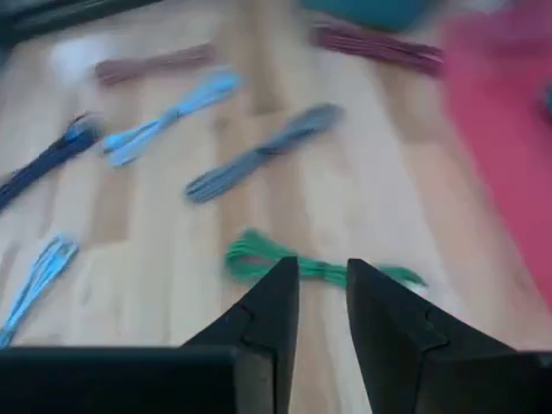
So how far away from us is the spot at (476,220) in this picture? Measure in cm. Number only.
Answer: 28.7
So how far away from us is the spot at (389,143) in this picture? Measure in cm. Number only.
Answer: 34.3
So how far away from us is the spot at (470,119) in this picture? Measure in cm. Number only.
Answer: 33.5
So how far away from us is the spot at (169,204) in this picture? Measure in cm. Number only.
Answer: 36.3
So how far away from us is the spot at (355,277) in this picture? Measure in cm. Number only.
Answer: 9.3
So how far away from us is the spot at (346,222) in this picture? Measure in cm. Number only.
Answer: 31.1
